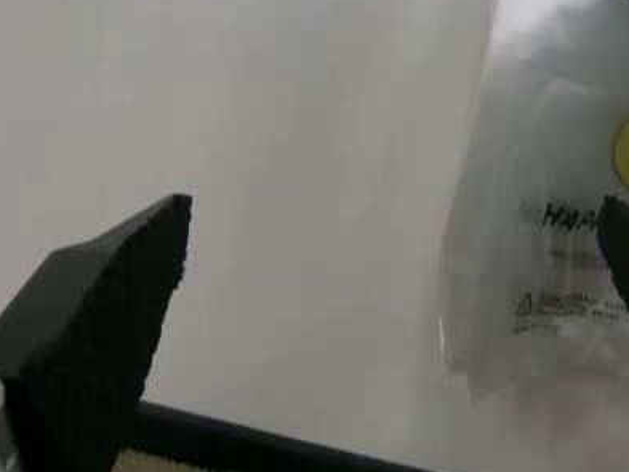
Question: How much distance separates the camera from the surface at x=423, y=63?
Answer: 40.8cm

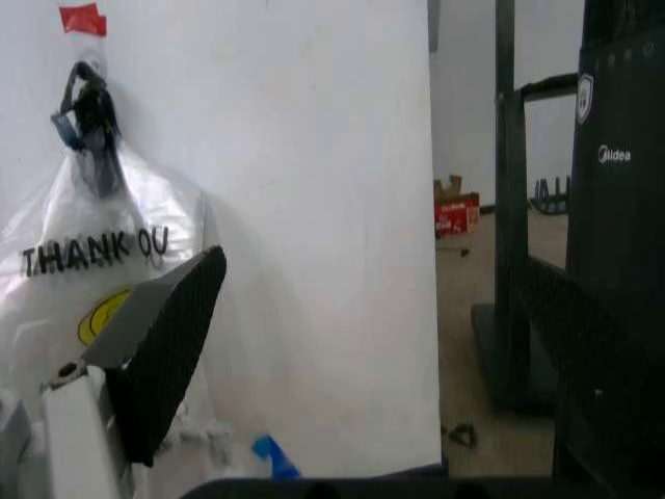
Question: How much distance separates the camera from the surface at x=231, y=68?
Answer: 50.6cm

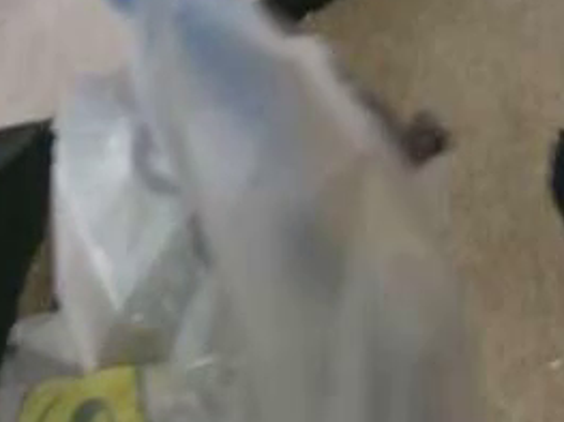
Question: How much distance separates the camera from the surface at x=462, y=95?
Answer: 60.8cm

